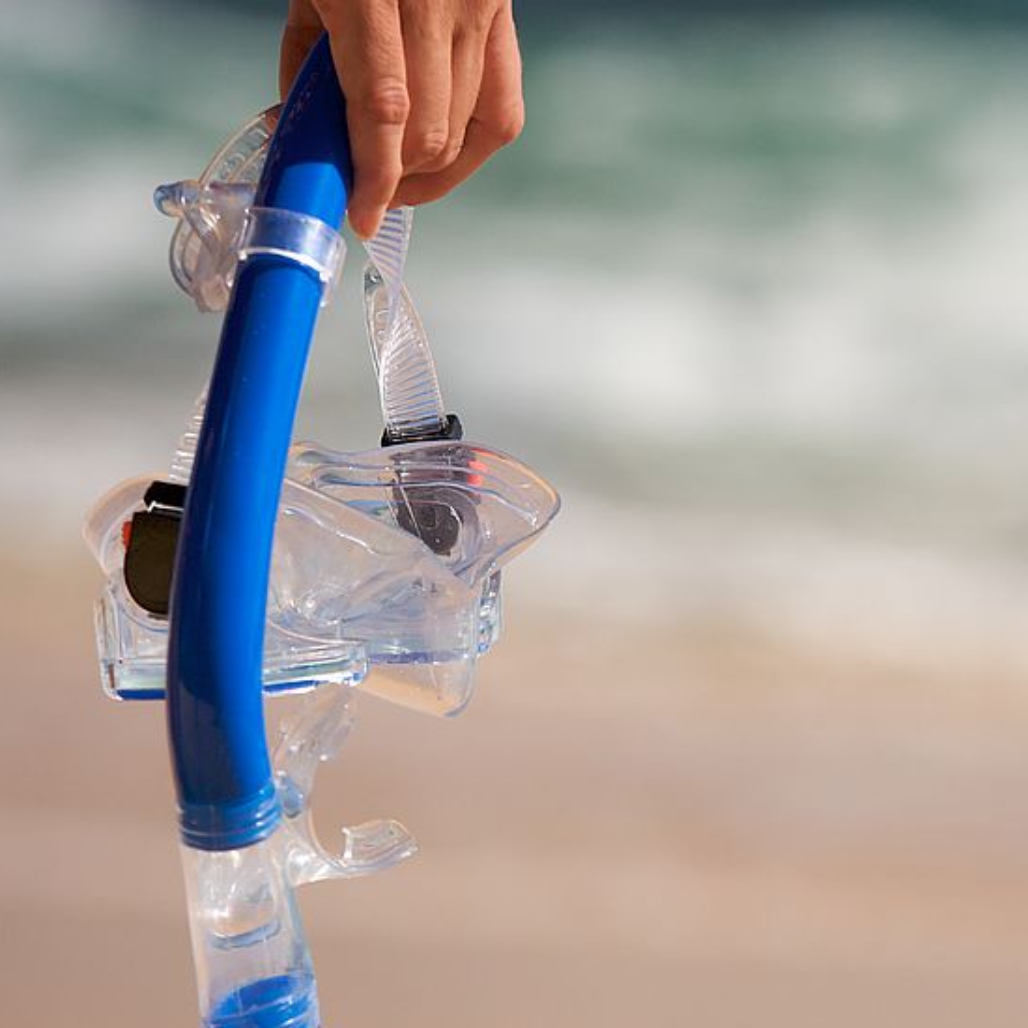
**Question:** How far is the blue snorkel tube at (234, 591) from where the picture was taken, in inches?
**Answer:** Looks like 30.3 in.

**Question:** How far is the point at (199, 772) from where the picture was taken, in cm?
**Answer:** Around 78.4 cm.

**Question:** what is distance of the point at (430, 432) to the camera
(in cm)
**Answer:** It's roughly 89.3 cm from the lens.

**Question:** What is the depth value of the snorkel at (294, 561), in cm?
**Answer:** 85.1 cm, roughly.

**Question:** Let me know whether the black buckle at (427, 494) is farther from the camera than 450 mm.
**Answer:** yes

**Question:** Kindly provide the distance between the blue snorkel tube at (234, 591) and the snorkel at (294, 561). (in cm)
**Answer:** Approximately 8.3 cm.

